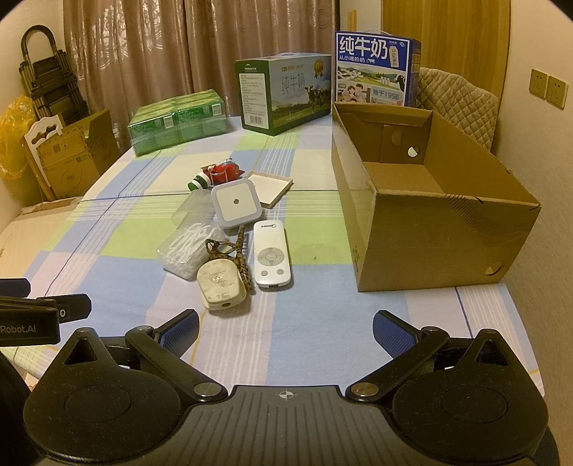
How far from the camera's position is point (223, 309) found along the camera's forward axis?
270 millimetres

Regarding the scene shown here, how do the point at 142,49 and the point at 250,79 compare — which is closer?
the point at 250,79

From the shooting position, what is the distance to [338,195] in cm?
43.9

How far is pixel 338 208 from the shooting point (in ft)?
1.357

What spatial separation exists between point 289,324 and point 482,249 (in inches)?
9.00

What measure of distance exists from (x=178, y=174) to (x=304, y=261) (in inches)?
14.33

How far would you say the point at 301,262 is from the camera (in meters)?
0.331

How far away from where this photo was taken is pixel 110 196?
489 millimetres

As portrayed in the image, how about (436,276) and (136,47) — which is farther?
(136,47)

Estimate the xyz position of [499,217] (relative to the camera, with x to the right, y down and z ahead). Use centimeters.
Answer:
(21.5, -3.2, 20.7)

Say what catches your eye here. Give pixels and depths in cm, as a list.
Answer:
- shallow white tray [269, 187]: 46.0 cm
- square white night light [236, 203]: 37.0 cm
- open brown cardboard box [441, 229]: 22.5 cm
- white oval-ended remote control [271, 253]: 32.2 cm
- scuffed white plug adapter [219, 284]: 26.4 cm
- desk [308, 344]: 25.0 cm

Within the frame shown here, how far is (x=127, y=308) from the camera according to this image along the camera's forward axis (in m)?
0.283

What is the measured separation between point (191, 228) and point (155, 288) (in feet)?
0.320

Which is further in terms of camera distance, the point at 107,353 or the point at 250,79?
the point at 250,79

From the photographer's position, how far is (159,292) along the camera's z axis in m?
0.302

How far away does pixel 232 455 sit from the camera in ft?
0.123

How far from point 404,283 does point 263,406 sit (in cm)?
26.7

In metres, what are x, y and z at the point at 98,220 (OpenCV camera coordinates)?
(-0.365, -0.056, 0.427)
